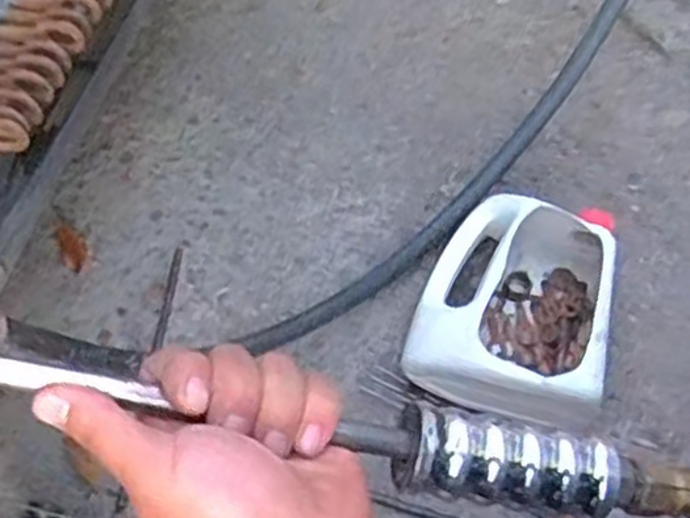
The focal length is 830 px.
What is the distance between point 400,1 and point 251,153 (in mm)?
341

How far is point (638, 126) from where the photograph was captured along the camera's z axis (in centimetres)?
101.0

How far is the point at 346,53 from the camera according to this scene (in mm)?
1104

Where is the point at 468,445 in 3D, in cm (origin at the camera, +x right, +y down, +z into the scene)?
(5.7, 8.6, 38.6)

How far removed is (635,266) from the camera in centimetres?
88.2

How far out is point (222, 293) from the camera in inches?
34.63

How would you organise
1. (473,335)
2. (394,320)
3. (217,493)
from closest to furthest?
(217,493)
(473,335)
(394,320)

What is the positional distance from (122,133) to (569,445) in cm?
77.9

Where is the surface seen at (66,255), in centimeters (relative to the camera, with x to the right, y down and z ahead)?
(-30.8, -0.4, 91.6)

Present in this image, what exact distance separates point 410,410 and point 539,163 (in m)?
0.633

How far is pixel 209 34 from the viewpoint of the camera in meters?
1.140

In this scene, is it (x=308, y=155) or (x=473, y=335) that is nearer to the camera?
(x=473, y=335)

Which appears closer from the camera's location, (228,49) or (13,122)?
(13,122)

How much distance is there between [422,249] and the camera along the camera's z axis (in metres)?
0.879

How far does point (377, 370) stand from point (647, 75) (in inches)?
21.53

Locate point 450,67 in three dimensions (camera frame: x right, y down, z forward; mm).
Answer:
(138, -251, 1093)

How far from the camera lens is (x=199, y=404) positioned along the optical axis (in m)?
0.352

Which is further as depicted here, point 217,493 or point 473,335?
point 473,335

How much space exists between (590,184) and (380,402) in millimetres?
369

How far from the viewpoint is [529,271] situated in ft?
2.963

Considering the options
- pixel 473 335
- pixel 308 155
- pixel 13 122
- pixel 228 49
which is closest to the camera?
pixel 13 122

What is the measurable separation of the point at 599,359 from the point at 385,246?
11.04 inches

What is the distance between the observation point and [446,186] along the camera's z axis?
0.966m
